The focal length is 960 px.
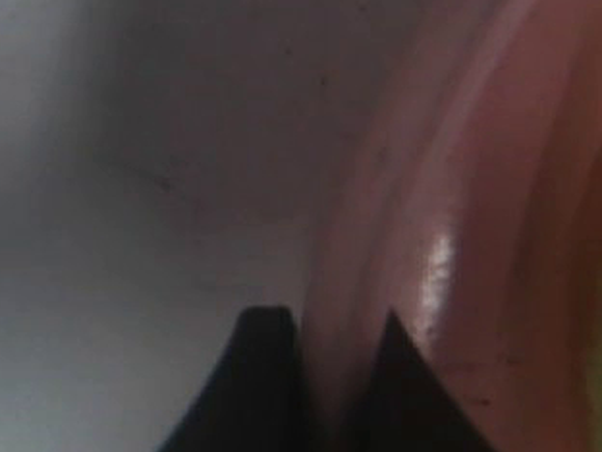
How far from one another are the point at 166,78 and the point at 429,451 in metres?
0.082

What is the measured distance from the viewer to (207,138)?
155 mm

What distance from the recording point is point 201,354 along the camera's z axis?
169mm

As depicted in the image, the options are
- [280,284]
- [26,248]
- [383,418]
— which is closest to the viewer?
[383,418]

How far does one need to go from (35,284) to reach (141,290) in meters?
0.017

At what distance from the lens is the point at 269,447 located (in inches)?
3.39

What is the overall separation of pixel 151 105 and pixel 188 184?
0.015 meters

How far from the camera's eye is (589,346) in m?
0.125

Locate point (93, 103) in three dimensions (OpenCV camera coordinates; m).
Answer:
(-0.031, -0.019, 0.145)

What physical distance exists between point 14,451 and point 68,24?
0.229 ft

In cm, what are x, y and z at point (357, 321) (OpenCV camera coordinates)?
(0.6, 1.1, 11.1)

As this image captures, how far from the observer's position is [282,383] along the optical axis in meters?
0.097

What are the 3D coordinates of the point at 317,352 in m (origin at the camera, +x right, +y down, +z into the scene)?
(0.002, 0.014, 0.109)

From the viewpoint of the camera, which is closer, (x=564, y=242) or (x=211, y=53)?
(x=564, y=242)

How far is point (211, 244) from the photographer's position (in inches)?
6.37

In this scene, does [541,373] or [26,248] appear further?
[26,248]

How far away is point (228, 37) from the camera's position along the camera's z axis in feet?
0.491

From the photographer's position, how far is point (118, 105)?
5.78 inches

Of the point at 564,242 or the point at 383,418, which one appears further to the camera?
the point at 564,242

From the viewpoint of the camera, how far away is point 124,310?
160 mm

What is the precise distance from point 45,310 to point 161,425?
3.1 cm

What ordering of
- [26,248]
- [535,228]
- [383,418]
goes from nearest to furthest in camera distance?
[383,418] → [535,228] → [26,248]

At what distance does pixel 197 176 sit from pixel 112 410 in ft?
0.138
